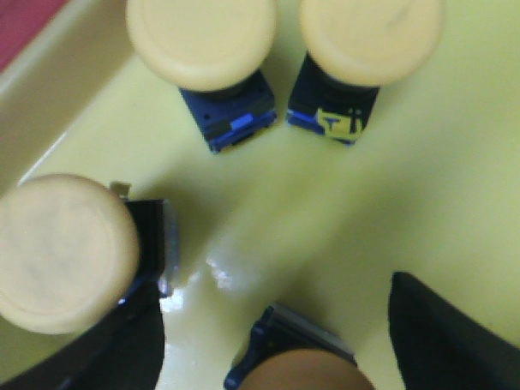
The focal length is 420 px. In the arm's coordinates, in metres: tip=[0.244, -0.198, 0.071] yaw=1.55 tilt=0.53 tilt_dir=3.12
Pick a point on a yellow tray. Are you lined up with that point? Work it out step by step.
Yellow tray: at (445, 171)
Going straight down, the gripper lands at: (281, 298)
Gap right in the picture ~ 0.071 m
Gap up in the picture ~ 0.051 m
Picture right, in the arm's axes = (cos(yaw), sin(yaw)) = (cos(1.55), sin(1.55)) = (0.021, 1.000)
Picture up, in the arm's axes = (-sin(yaw), cos(yaw)) = (-1.000, 0.021)
Move = gap right * picture right + gap up * picture up = 0.071 * (0.021, 1.000) + 0.051 * (-1.000, 0.021) = (-0.050, 0.072) m
Goal = tip + move = (0.244, -0.198) + (-0.050, 0.072) = (0.194, -0.126) m
Distance to move = sqrt((-0.050)**2 + 0.072**2) = 0.088 m
Lined up (within 0.02 m)? 0.088 >= 0.02, so no
